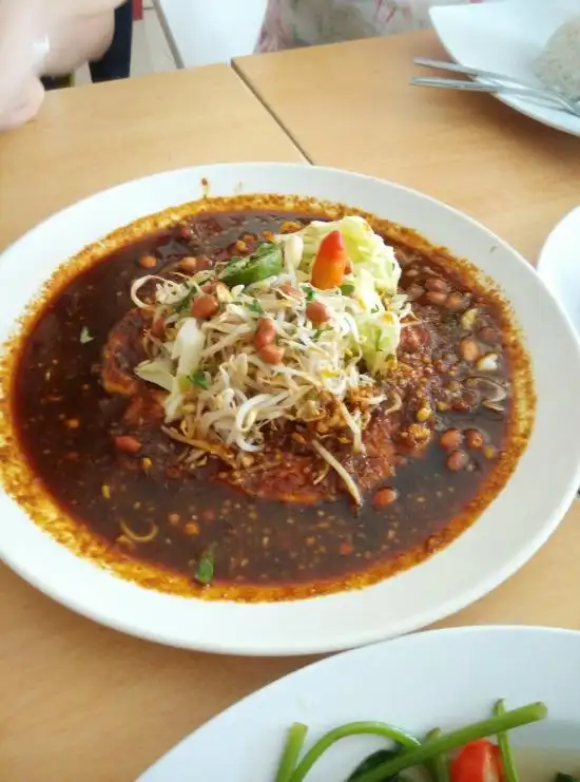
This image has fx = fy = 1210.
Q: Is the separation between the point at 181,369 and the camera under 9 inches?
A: Nope.
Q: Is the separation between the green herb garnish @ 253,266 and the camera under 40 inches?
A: Yep.
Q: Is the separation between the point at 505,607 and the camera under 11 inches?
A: Nope.
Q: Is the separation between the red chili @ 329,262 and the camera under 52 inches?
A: Yep.
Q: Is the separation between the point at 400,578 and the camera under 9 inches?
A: Nope.
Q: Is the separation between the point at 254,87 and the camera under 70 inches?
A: Yep.
